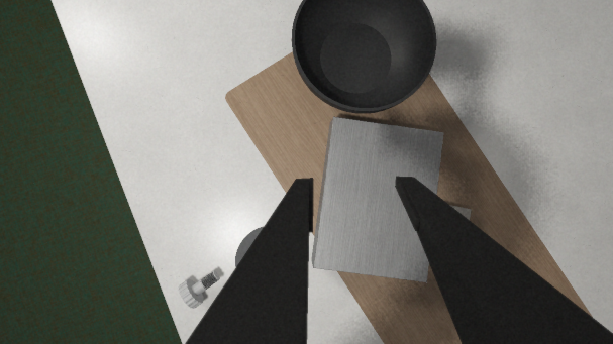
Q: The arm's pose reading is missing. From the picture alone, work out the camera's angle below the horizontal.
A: 87°
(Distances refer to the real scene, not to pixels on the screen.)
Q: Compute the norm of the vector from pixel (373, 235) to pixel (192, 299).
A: 255 millimeters
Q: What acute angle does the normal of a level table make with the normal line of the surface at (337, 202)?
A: 0°
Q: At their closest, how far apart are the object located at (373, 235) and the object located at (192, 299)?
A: 130 millimeters
